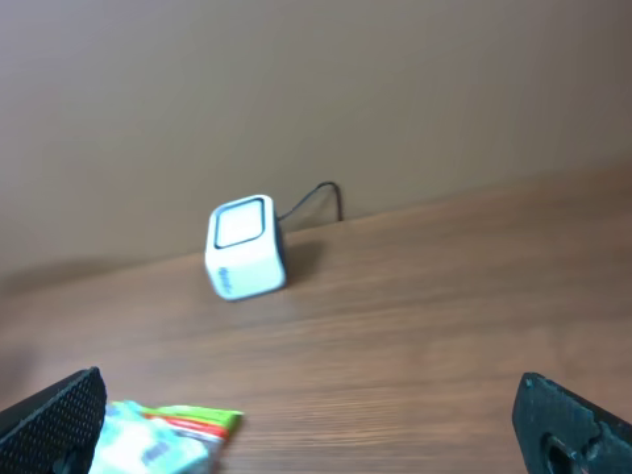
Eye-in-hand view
Is it the case that point (502, 321) is closer to the camera than point (38, 220)? Reply YES or NO.
YES
how far is point (578, 429) from point (331, 202) in real life
Give it in centimetres.
57.8 cm
Please compare point (578, 429) and point (331, 202) and say which is nearer to the camera.
point (578, 429)
How far away does point (295, 200) sit from the point where this was shot (centimetres)?
65.2 cm
Find the depth of point (586, 269). Give it in centimetres.
38.1 cm
Let me know the depth of point (212, 447). Give it in centimetres.
32.5 cm
Find the real distance, not the image one, between point (38, 220) and point (586, 269). Give it in centimetres.
82.2 cm
Estimate the distance that separates point (502, 321) and point (212, 447). Give it in centimetres.
25.4 cm
